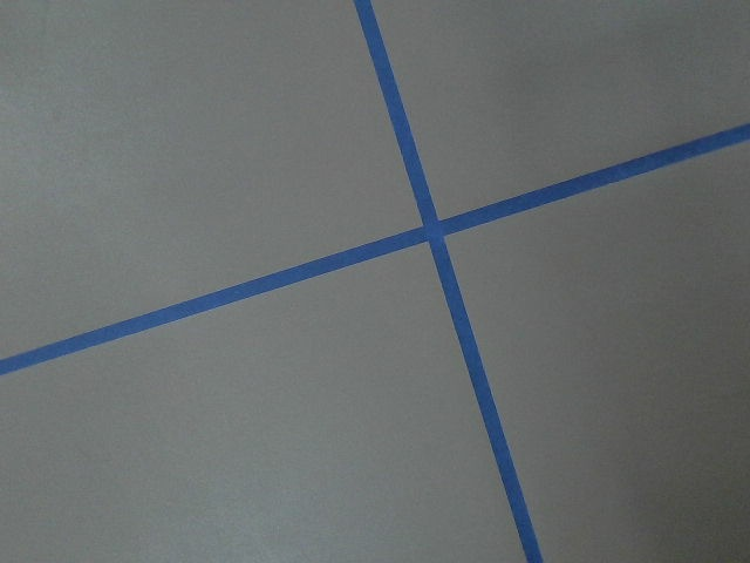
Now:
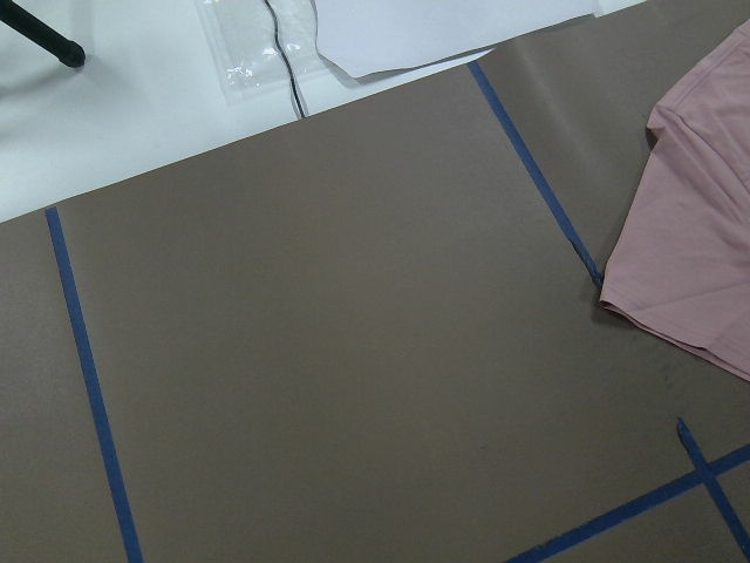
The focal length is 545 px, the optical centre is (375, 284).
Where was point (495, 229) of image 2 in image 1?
out of view
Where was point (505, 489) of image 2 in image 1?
out of view
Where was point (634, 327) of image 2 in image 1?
out of view
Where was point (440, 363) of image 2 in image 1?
out of view
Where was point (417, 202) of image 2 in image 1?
out of view
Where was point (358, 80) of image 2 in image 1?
out of view
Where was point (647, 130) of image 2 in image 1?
out of view
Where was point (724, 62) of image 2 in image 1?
out of view
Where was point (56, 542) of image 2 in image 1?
[290, 48]
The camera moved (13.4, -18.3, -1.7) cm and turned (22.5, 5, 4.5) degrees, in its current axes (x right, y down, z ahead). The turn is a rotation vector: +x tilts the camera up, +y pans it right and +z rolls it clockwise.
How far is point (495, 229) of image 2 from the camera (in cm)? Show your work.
In image 1: out of view, so can't triangulate
Estimated depth ≈ 46.3 cm
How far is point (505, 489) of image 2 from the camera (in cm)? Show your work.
In image 1: out of view, so can't triangulate
Estimated depth ≈ 39.6 cm
